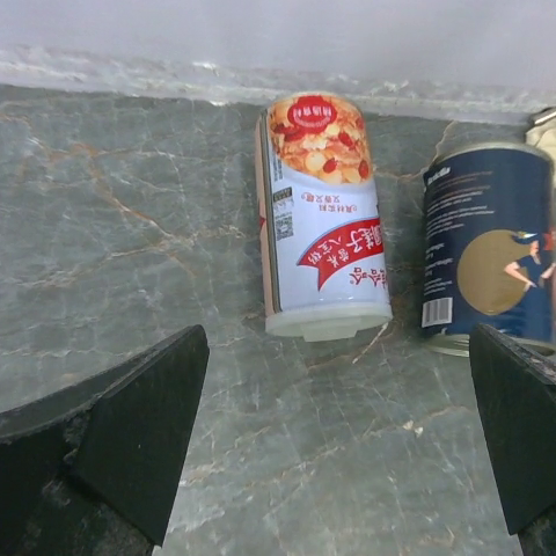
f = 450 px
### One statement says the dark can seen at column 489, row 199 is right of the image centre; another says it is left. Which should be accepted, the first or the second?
the first

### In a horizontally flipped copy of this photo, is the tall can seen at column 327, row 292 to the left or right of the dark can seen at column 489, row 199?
right

